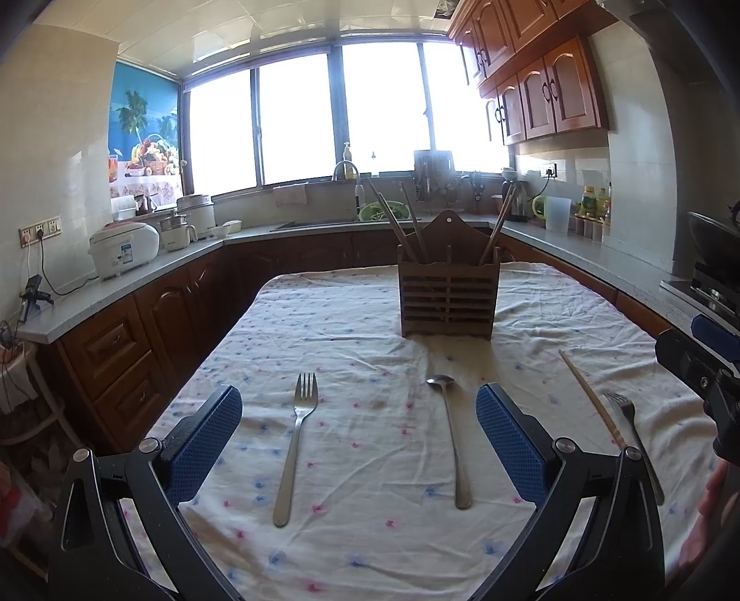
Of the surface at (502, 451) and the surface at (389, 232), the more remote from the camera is the surface at (389, 232).
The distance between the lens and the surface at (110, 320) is 67.9 centimeters.
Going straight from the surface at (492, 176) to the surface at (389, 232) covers 109.9 centimeters.
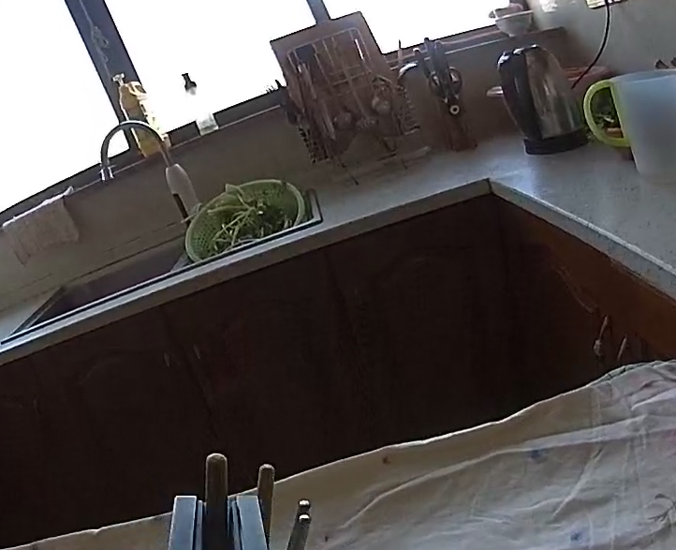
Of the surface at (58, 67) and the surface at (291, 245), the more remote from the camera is the surface at (58, 67).
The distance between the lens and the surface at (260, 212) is 137.4 centimeters.
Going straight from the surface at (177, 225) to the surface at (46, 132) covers 62.5 centimeters.
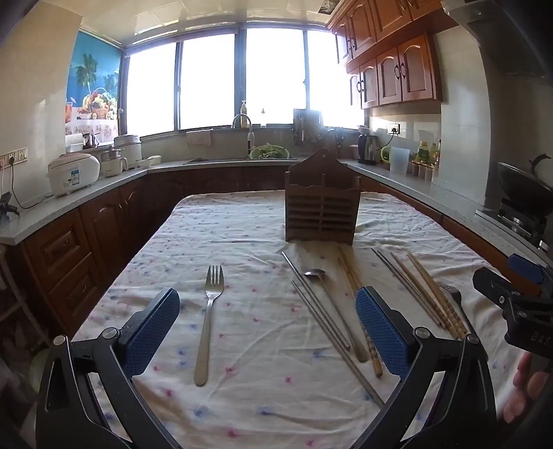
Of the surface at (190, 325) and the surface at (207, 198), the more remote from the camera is the surface at (207, 198).
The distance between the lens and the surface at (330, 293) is 28.5 centimeters.
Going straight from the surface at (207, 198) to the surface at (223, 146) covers 129.5 centimeters.
